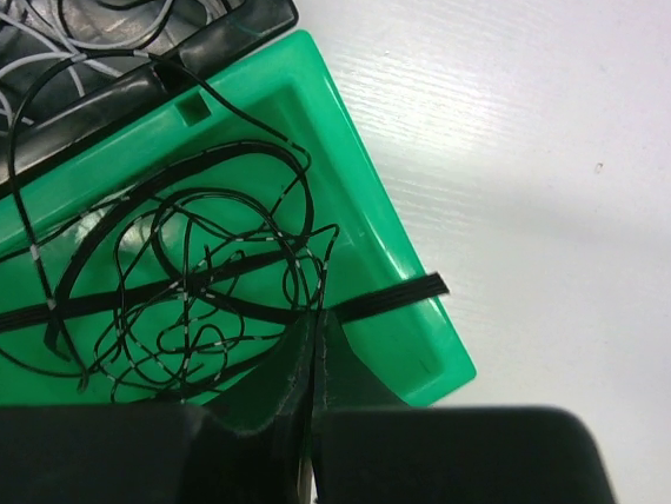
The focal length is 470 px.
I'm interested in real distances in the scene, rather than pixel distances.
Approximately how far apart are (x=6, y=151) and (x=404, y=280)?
0.373ft

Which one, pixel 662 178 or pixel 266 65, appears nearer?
pixel 266 65

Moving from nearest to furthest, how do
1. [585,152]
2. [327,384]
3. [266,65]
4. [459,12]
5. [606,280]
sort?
[327,384] < [266,65] < [459,12] < [585,152] < [606,280]

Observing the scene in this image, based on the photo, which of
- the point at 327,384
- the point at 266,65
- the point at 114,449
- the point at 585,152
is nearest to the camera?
the point at 114,449

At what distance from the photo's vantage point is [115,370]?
0.650 ft

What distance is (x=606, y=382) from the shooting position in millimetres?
266

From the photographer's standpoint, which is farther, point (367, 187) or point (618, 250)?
point (618, 250)

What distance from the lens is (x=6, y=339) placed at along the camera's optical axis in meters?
0.173

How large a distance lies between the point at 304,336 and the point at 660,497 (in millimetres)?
322

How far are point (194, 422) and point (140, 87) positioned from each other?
107 mm

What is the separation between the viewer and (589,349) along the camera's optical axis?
0.844 feet

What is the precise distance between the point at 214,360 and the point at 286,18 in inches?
5.78

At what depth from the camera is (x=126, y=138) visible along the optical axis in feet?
0.388

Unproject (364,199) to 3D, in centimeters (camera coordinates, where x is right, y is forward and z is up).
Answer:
(0.8, 13.5, 1.5)

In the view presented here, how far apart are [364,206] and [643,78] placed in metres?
0.175

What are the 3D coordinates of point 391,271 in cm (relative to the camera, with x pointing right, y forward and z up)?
(1.7, 14.3, -0.6)

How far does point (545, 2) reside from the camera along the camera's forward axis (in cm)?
20.3

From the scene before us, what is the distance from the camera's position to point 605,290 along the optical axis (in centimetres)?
24.8

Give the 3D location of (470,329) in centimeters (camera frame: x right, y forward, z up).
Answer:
(7.0, 24.0, -4.0)

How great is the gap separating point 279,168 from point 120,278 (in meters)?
0.079

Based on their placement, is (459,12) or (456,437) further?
(459,12)

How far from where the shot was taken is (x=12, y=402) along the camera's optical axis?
177mm

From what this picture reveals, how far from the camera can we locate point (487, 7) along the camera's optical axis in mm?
199
